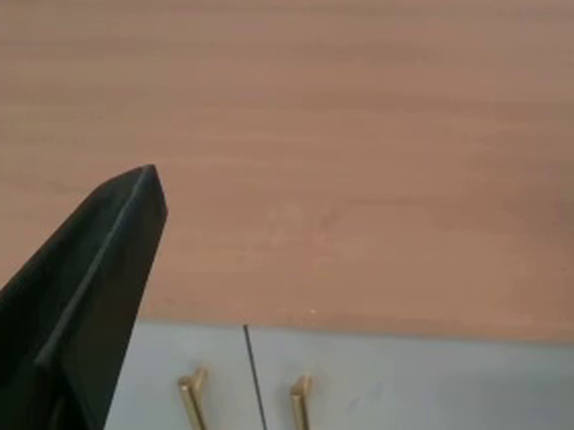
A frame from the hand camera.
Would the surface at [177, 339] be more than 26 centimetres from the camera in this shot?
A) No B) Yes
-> B
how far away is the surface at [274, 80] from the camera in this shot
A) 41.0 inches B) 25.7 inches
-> B
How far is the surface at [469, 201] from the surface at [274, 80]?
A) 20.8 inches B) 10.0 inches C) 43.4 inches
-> B
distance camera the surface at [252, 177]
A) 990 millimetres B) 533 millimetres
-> B
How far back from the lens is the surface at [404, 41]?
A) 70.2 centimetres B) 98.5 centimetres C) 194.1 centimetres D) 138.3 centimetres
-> A
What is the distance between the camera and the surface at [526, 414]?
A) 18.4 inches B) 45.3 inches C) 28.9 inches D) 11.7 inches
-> A
